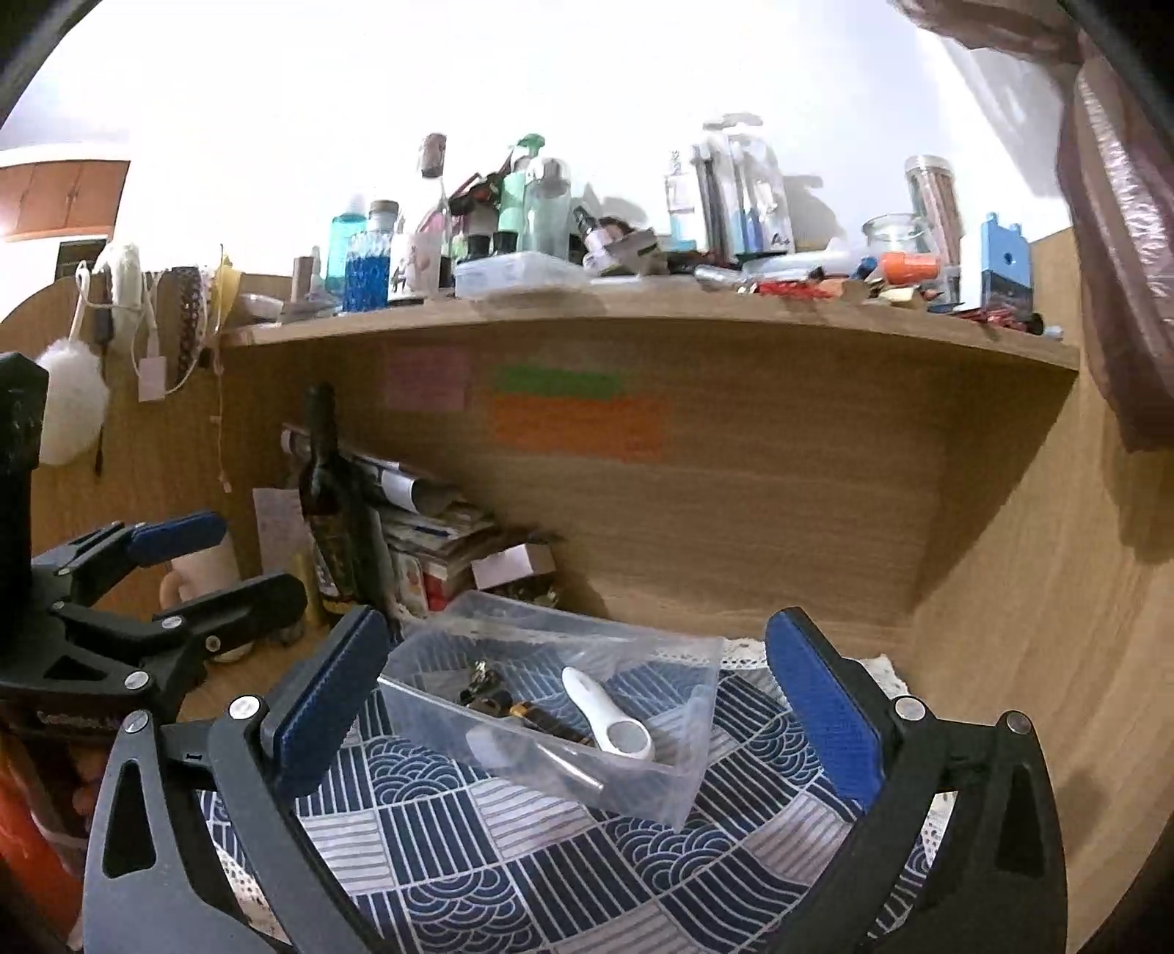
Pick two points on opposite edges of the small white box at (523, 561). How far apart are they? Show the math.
True size ≈ 9.2 cm
Edge pixels: (473, 574), (552, 554)
Size in the image = √((552 − 473)² + (574 − 554)²) = 81 px
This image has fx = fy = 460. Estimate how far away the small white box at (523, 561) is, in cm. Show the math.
Depth = focal length × true size ÷ size in the image = 460 × 9.2 ÷ 81 = 52.2 cm
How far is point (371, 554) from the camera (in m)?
0.463
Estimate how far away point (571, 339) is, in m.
0.471
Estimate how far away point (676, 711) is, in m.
0.378
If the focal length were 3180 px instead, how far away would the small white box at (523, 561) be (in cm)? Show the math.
Depth = focal length × true size ÷ size in the image = 3180 × 9.2 ÷ 81 = 361.2 cm
